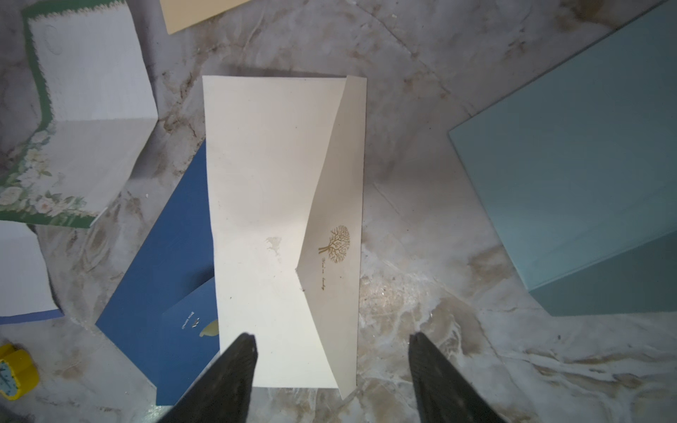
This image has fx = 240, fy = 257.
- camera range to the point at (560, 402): 16 centimetres
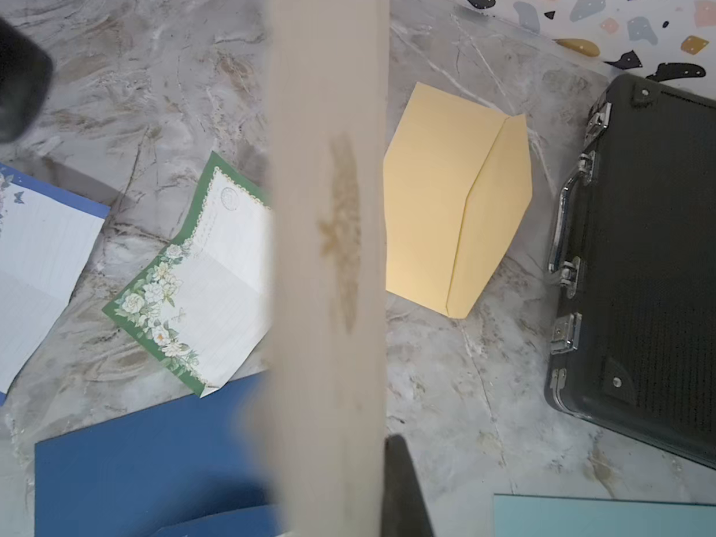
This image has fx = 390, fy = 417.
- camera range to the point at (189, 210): 38 centimetres
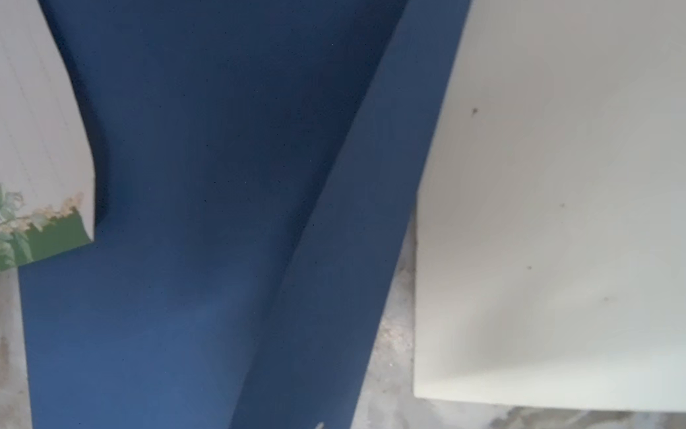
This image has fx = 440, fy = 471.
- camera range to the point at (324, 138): 11 centimetres
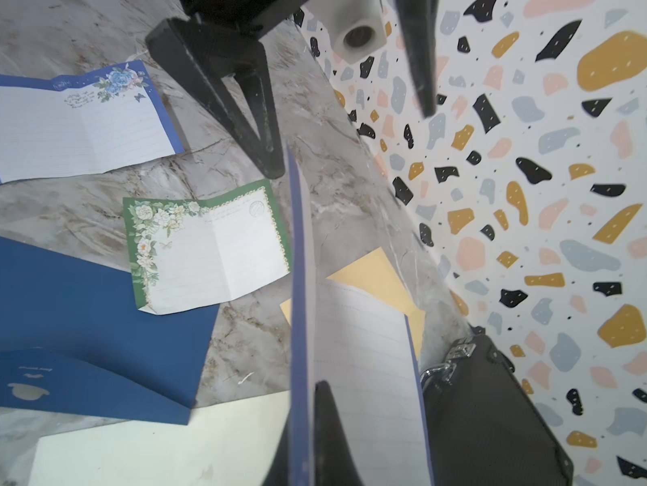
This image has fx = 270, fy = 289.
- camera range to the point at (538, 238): 43 centimetres
